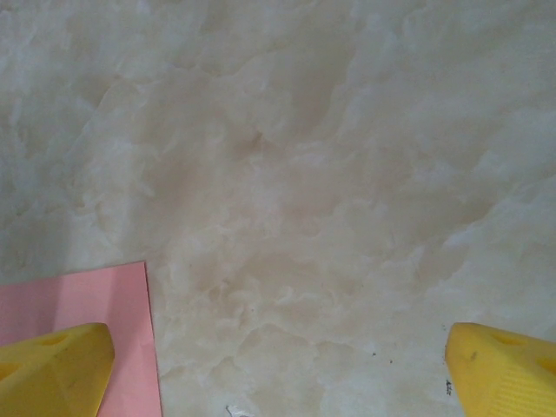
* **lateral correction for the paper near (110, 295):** left
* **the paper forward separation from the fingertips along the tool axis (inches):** 4.8
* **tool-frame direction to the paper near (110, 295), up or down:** down
